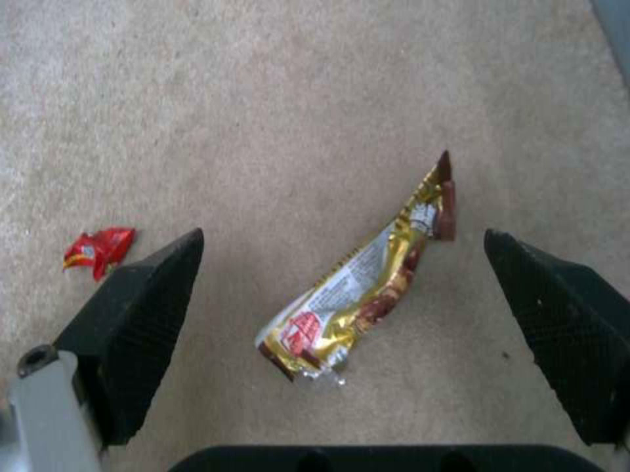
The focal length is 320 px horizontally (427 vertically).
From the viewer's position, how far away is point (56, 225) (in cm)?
38.2

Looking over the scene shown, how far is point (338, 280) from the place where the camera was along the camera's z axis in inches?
11.56

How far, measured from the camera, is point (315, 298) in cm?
28.9

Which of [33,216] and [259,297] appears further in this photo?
[33,216]

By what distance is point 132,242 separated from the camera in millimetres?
361

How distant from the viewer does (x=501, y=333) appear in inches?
11.20

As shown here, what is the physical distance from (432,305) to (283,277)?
0.478 feet

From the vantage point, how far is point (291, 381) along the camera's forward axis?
0.955 ft

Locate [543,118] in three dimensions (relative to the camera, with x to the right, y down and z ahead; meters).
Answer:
(0.236, -0.091, 0.326)

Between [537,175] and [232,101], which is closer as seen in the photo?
[537,175]

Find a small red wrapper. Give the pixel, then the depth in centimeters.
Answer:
(98, 248), 34.9 centimeters

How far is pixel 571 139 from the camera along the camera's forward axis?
0.316 meters

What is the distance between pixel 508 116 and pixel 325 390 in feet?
0.924

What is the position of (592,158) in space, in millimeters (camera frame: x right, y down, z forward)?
(272, -57, 309)

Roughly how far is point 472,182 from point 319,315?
186mm

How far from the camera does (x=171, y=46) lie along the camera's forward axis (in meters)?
0.424

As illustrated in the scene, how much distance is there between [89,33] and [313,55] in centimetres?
32.7
